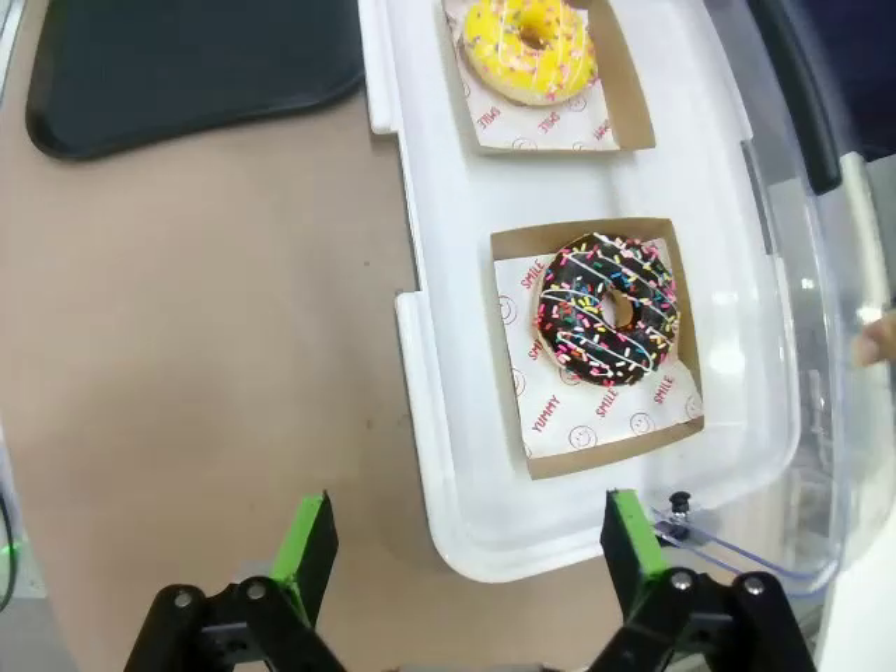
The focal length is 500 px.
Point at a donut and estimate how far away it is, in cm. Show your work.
Pixel: (605, 353)
Edge pixels: (597, 384), (618, 236)
Size in the image = √((618 - 597)² + (384 - 236)²) = 149 px
Actual size ≈ 9.0 cm
Distance = focal length × actual size / size in the image = 500 × 9.0 / 149 = 30.2 cm
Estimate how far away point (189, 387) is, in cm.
27.8
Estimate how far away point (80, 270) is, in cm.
26.3
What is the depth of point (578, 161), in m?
0.33
